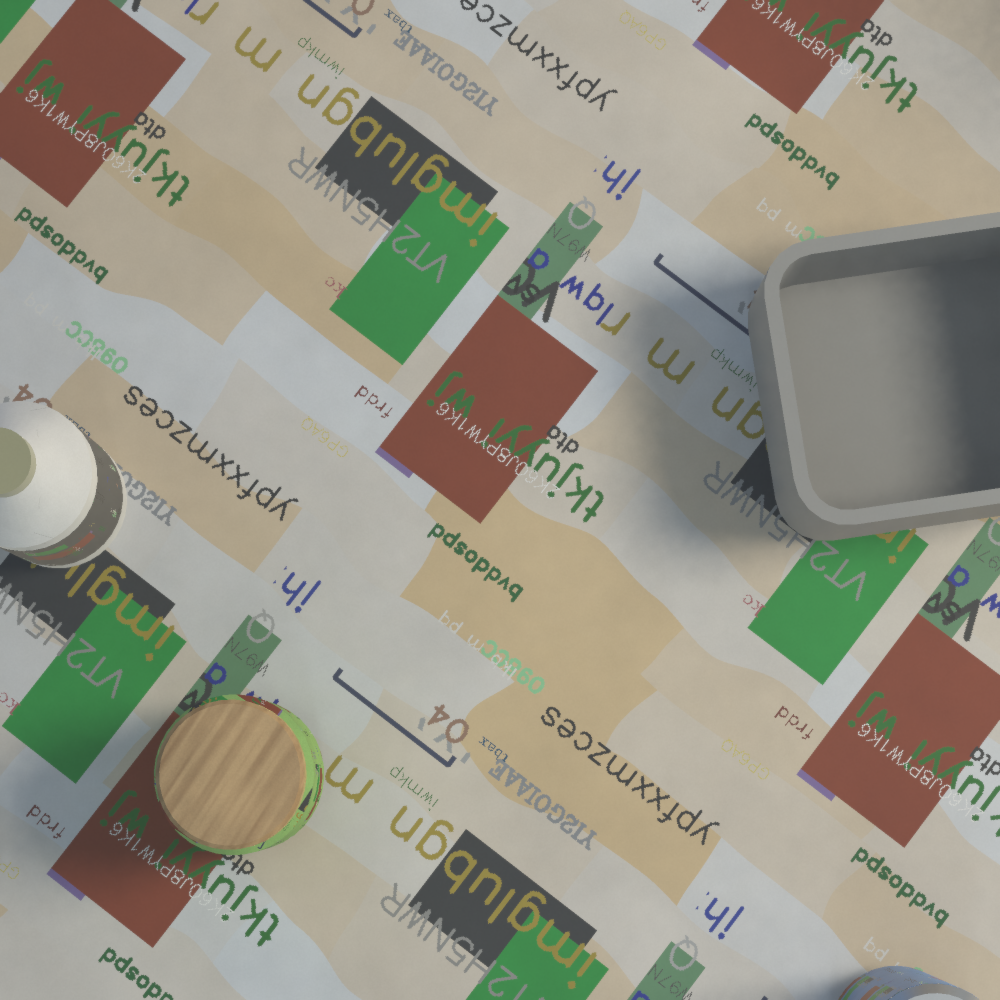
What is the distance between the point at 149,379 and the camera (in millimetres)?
1326

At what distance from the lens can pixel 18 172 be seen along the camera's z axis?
1337 millimetres

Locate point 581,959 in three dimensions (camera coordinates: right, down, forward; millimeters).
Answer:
(41, 228, 1295)

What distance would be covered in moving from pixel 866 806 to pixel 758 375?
223 millimetres

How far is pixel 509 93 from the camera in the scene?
4.403 feet

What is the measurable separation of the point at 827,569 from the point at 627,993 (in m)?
0.235

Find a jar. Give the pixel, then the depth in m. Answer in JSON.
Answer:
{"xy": [238, 774], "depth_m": 1.204}

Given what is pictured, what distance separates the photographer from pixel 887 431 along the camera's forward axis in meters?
1.320

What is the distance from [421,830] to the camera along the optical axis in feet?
4.270

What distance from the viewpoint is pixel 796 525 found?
1301 mm

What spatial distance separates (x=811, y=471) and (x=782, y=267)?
4.78 inches

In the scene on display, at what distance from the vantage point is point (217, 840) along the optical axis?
1201mm

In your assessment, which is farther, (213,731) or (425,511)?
(425,511)

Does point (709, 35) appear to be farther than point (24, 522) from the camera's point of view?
Yes

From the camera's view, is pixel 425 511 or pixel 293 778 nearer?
pixel 293 778

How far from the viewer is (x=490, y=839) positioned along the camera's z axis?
130.1 cm

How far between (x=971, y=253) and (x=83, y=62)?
46.5 cm

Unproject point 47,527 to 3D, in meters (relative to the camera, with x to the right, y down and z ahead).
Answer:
(-0.208, 0.013, 1.194)
